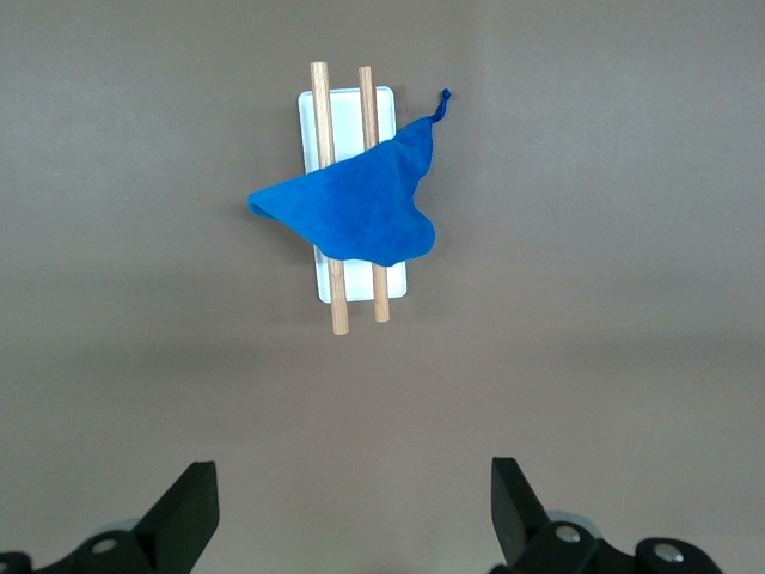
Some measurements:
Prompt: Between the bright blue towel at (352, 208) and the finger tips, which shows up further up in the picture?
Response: the bright blue towel at (352, 208)

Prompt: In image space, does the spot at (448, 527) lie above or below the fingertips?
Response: below

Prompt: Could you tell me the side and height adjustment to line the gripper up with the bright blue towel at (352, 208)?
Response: 2.0 cm to the left / 11.4 cm up

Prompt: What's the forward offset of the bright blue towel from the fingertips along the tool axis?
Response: 25.5 cm

